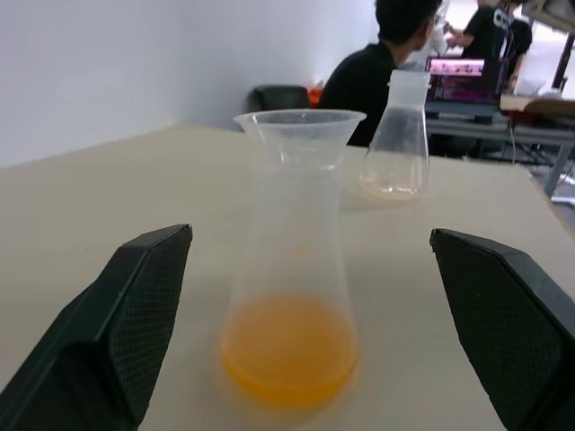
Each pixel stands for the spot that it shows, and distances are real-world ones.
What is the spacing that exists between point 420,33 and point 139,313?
1145mm

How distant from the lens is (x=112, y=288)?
6.3 centimetres

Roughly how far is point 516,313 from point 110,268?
0.078m

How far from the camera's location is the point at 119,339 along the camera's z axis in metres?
0.060

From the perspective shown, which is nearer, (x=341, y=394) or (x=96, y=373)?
(x=96, y=373)

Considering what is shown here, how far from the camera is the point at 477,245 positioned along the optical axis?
0.266ft

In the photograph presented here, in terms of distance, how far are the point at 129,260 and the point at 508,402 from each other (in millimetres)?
79

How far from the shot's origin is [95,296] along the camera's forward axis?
62 millimetres

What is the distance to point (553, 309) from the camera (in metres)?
0.060

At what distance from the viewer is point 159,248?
7.7cm

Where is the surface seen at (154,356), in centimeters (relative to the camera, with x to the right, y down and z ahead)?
(-2.8, 2.9, 7.3)

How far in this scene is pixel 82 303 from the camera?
6.1 centimetres

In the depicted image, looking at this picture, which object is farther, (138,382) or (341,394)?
(341,394)

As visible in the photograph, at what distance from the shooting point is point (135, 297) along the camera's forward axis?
65mm

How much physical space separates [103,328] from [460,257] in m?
0.079

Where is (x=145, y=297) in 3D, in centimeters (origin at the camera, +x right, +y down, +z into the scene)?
(-2.8, 1.6, 6.9)
